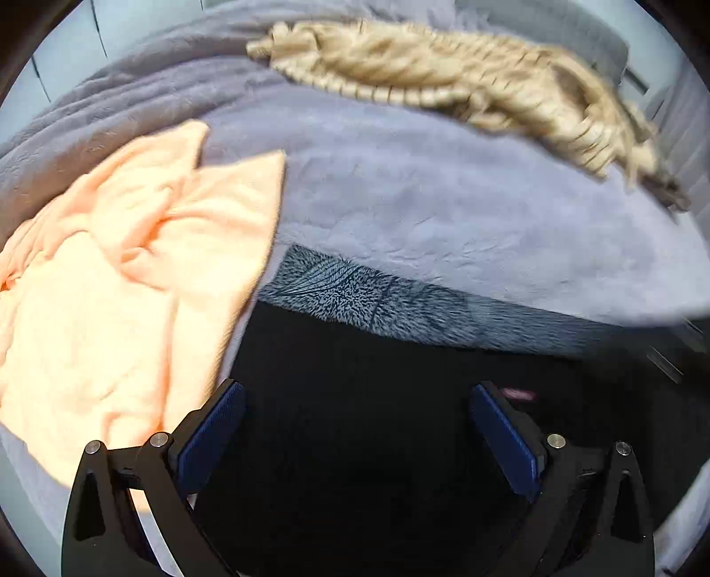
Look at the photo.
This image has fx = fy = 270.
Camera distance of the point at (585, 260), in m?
0.134
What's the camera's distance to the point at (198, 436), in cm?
7.0
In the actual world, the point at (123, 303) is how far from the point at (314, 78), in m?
0.246
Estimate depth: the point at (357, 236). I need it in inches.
5.4
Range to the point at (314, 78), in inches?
7.6
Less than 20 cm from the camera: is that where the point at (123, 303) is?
yes
